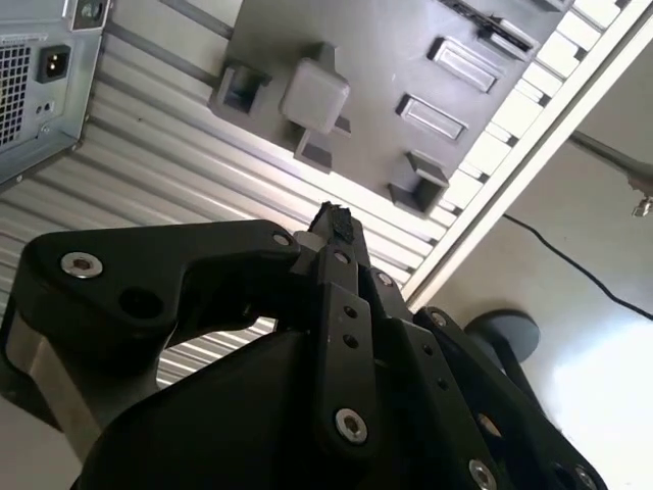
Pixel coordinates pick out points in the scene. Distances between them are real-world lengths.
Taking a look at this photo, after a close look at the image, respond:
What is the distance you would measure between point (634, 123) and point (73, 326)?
1436 mm

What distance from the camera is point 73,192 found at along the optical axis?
1.245 feet

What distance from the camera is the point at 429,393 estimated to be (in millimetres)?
76

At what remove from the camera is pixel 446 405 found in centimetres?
7.4

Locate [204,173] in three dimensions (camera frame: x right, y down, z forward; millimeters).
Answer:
(-111, -65, 371)

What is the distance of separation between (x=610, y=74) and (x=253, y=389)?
38.7 centimetres

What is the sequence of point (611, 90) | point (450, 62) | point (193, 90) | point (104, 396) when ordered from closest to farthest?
point (104, 396), point (450, 62), point (193, 90), point (611, 90)

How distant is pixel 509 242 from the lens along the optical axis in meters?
1.332

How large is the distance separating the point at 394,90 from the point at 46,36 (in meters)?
0.239

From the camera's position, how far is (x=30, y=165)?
29.0cm

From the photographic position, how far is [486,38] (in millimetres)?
302

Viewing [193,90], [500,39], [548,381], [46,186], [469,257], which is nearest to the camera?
[500,39]

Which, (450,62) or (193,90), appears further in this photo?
(193,90)

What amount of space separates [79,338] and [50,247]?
0.017 metres

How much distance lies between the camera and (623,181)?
48.11 inches

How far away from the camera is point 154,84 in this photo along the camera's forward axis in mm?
330

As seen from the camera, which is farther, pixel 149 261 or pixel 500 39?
pixel 500 39

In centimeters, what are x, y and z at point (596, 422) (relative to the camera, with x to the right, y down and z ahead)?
(125.9, 82.7, 185.5)

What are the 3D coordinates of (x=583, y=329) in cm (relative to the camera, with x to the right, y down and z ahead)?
(100.0, 33.0, 155.0)

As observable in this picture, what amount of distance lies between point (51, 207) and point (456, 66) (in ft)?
1.275

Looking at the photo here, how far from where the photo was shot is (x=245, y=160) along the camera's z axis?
1.196 ft

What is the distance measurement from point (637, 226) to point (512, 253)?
401 mm

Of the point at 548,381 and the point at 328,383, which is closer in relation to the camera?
the point at 328,383
